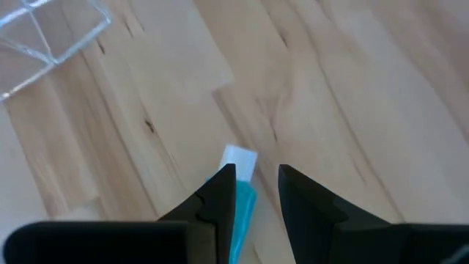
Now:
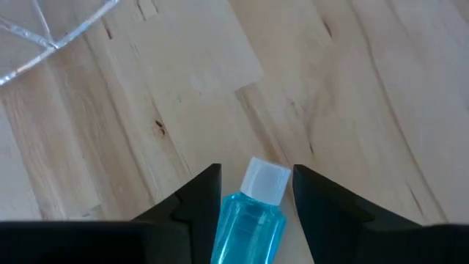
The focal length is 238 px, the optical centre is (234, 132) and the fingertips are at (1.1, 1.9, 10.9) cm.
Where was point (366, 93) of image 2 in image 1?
[317, 91]
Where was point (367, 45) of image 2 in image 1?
[315, 51]
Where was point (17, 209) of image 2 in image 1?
[26, 204]
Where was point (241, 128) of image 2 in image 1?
[217, 123]
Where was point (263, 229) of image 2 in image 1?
[239, 205]
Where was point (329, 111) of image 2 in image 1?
[287, 106]
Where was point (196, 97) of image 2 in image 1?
[179, 99]
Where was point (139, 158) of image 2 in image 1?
[132, 154]
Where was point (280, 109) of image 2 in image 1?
[248, 106]
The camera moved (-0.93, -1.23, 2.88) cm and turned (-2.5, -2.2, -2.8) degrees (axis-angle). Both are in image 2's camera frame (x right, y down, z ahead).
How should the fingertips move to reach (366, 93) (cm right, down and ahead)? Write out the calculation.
Same point in image 1: (317, 91)
Lens distortion: small
Without the rotation = (317, 91) rotated by (2.5, 2.2, 2.8) degrees = (330, 84)
Shift in x = 330 - 366 = -36 px
Pixels from centre = 330 - 234 = 96 px
Depth = (focal length * move right - pixels from centre * move ahead) / shift = (238 * (-0.93) - 96 * 2.88) / (-36) = (-221.34 - 276.48) / (-36) = -497.82 / (-36) = 13.8 cm
Right of the camera = (x - centre x) * depth / focal length = (366 - 234) * 13.8 / 238 = 7.7 cm
Down from the camera = (y - centre y) * depth / focal length = (93 - 132) * 13.8 / 238 = -2.3 cm
Offset = (right, down, depth) - fingertips = (7.7, -2.3, 13.8) - (1.1, 1.9, 10.9) = (6.6, -4.2, 2.9) cm
If I closed now, would that point be between the fingertips? no
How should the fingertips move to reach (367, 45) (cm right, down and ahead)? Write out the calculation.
Same point in image 1: (315, 51)
Lens distortion: small
Without the rotation = (315, 51) rotated by (2.5, 2.2, 2.8) degrees = (331, 42)
Shift in x = 331 - 367 = -36 px
Pixels from centre = 331 - 234 = 97 px
Depth = (focal length * move right - pixels from centre * move ahead) / shift = (238 * (-0.93) - 97 * 2.88) / (-36) = (-221.34 - 279.36) / (-36) = -500.7 / (-36) = 13.9 cm
Right of the camera = (x - centre x) * depth / focal length = (367 - 234) * 13.9 / 238 = 7.8 cm
Down from the camera = (y - centre y) * depth / focal length = (45 - 132) * 13.9 / 238 = -5.1 cm
Offset = (right, down, depth) - fingertips = (7.8, -5.1, 13.9) - (1.1, 1.9, 10.9) = (6.7, -7.0, 3.0) cm
If I closed now, would that point be between the fingertips? no
